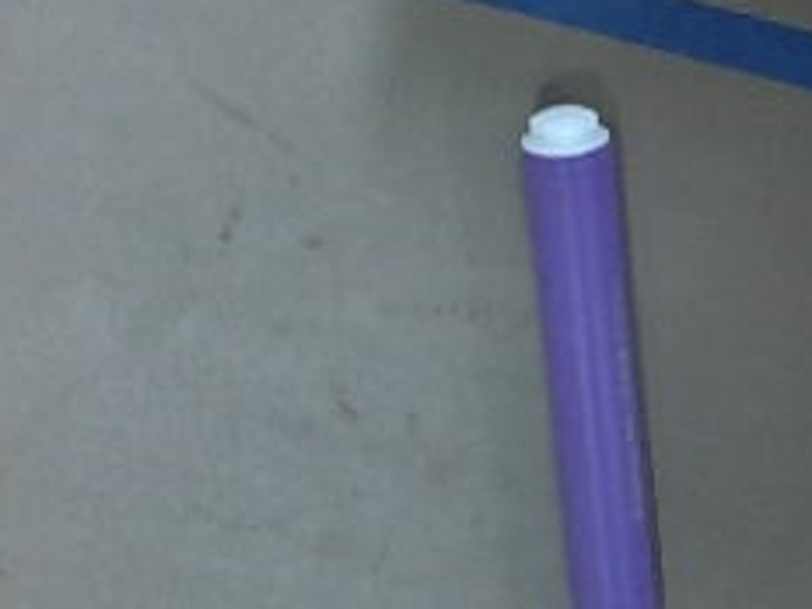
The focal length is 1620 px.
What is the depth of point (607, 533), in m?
0.291
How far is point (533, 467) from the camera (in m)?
0.301
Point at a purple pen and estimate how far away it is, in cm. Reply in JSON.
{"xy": [572, 173], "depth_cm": 27.6}
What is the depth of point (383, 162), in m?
0.286
